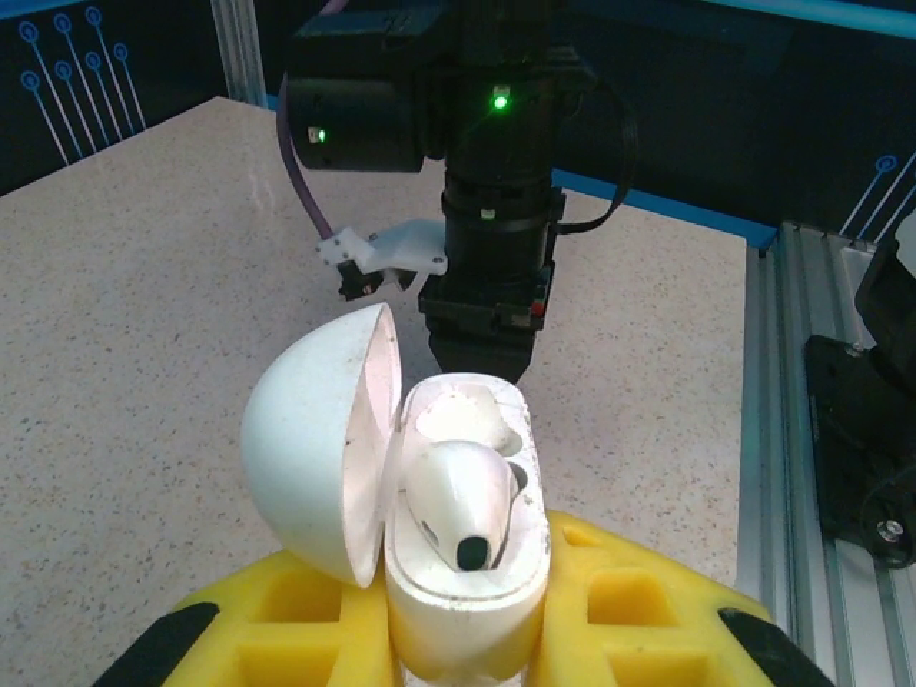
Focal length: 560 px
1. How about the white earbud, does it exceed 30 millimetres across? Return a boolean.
False
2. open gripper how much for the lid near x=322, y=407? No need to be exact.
~18 millimetres.
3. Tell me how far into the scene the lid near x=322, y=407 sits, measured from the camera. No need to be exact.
~63 millimetres.
